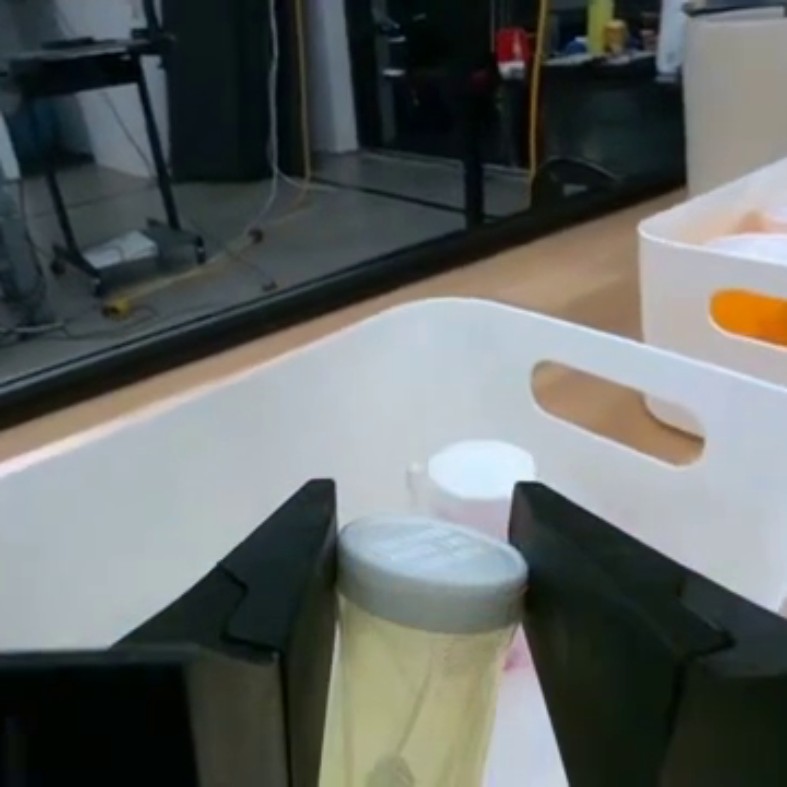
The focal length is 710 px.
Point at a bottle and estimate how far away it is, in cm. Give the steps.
Position in the image: (431, 578)
Endpoints: (340, 649), (504, 658)
Apparent span = sqrt((504 - 340)**2 + (658 - 649)**2) = 164 px
Actual span ~ 2.2 cm
Depth = focal length * actual span / apparent span = 710 * 2.2 / 164 = 9.5 cm
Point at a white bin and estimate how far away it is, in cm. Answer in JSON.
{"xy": [38, 560], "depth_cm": 16.9}
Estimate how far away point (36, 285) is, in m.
3.018
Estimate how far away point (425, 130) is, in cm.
435.5
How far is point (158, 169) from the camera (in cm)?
349.5
